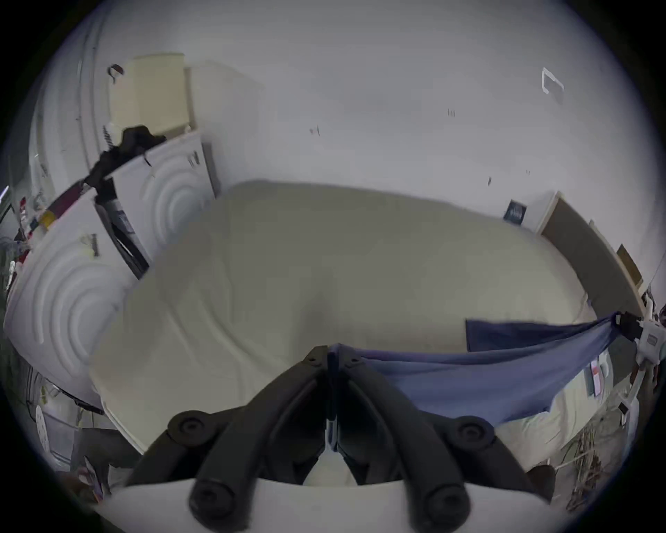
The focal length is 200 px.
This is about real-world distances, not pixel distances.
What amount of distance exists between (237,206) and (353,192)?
53.9cm

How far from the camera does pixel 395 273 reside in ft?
1.71

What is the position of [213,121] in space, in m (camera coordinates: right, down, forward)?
(-0.671, -0.816, 0.766)

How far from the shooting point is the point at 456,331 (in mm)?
395

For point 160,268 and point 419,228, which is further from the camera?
point 419,228

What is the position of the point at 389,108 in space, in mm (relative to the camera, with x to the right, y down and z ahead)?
(258, -728, 688)

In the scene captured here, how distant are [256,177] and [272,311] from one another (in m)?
0.91

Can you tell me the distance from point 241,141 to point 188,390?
1.13m

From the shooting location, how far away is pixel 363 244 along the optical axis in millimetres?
603

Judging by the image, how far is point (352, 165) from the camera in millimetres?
917

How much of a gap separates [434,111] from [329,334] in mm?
1026

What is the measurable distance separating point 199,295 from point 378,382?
0.52 m

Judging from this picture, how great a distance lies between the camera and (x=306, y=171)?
968 mm

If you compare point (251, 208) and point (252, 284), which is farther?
point (251, 208)

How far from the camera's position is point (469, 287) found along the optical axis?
493 mm

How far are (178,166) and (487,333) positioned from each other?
1.30m

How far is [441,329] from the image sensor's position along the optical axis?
1.313 feet

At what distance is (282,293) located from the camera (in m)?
0.46

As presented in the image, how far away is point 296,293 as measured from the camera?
0.46 m

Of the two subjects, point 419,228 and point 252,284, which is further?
point 419,228

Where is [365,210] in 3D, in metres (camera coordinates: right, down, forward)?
(0.130, -0.228, 0.767)

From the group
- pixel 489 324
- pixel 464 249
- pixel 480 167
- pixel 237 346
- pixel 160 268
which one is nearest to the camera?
pixel 237 346

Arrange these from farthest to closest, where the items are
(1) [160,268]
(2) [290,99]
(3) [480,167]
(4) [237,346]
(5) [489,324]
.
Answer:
(3) [480,167] → (2) [290,99] → (1) [160,268] → (5) [489,324] → (4) [237,346]
